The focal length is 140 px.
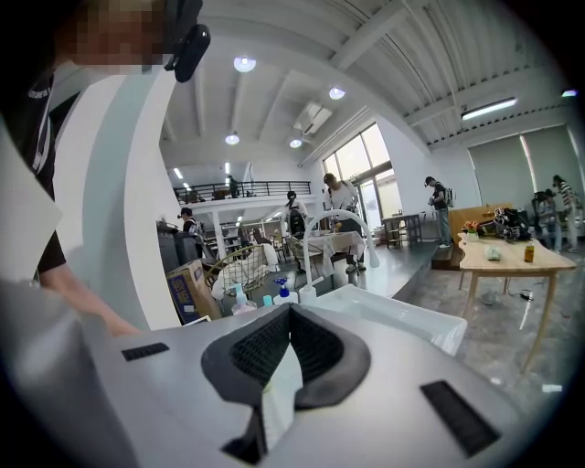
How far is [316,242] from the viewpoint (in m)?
1.556

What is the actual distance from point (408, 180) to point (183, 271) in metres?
4.975

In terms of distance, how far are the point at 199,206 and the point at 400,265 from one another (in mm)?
6342

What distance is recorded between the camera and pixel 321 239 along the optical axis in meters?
1.558

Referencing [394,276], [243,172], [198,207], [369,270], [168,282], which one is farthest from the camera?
[243,172]

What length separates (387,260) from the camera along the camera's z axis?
2273 mm

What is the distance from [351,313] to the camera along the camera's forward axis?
0.438 m

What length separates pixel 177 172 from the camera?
4435mm

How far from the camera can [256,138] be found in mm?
5450

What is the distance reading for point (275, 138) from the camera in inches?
223.14

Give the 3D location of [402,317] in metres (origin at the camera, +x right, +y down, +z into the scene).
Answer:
(0.320, 0.237, 0.301)

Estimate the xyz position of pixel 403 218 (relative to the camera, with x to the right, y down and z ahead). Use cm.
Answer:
(268.7, -41.2, 278.9)

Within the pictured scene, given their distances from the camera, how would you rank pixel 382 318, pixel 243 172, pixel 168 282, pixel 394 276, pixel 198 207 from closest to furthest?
pixel 382 318
pixel 168 282
pixel 394 276
pixel 198 207
pixel 243 172

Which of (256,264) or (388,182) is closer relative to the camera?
(256,264)

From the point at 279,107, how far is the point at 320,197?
4225 millimetres

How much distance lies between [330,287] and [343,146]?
5.966 meters

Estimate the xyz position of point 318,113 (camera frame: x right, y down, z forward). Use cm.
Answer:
(93.7, -433.1, 390.2)

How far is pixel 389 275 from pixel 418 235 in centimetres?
218.1

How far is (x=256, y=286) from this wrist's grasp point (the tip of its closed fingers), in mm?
867

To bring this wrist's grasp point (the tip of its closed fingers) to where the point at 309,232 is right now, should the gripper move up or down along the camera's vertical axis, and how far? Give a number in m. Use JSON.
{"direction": "up", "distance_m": 0.063}

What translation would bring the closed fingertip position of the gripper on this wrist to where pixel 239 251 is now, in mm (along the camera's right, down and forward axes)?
(-292, 37, 640)

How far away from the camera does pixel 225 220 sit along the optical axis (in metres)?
5.765

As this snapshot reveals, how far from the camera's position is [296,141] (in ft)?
16.709

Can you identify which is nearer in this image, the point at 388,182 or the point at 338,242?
the point at 338,242

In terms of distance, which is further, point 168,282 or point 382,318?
point 168,282

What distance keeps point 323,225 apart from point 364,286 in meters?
4.825

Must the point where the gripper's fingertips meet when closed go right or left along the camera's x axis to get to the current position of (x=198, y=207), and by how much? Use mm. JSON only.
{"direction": "left", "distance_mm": 3674}
